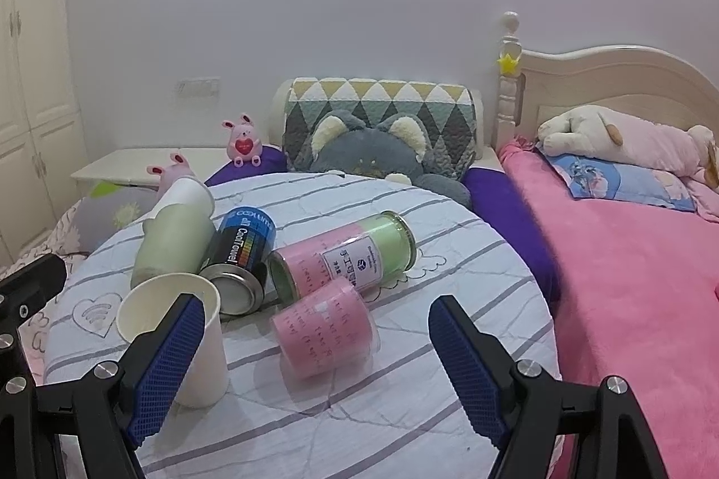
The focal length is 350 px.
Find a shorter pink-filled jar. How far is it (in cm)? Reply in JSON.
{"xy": [328, 328], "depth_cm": 23.1}
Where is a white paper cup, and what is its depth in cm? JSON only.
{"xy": [144, 307], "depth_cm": 21.6}
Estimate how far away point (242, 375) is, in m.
0.248
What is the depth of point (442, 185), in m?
0.916
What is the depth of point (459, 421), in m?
0.195
